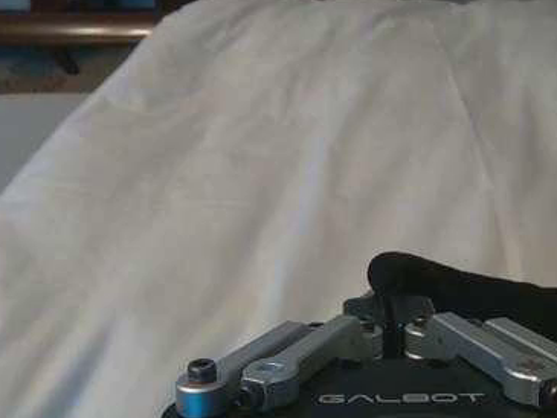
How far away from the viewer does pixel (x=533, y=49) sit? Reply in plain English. The estimated depth of pixel (x=533, y=49) from the camera is 87.1 centimetres.
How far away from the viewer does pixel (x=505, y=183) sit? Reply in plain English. The estimated depth of pixel (x=505, y=183) from the camera is 54.9 centimetres.
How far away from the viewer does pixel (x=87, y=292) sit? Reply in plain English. The estimated depth of pixel (x=87, y=292) from the camera is 45.8 centimetres.
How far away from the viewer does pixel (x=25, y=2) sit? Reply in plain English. The estimated depth of pixel (x=25, y=2) from the camera is 250.2 centimetres.
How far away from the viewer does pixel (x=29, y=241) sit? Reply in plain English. The estimated depth of pixel (x=29, y=241) from the camera is 50.7 centimetres.
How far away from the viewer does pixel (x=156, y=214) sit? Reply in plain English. The estimated depth of pixel (x=156, y=214) from the camera is 55.1 centimetres.
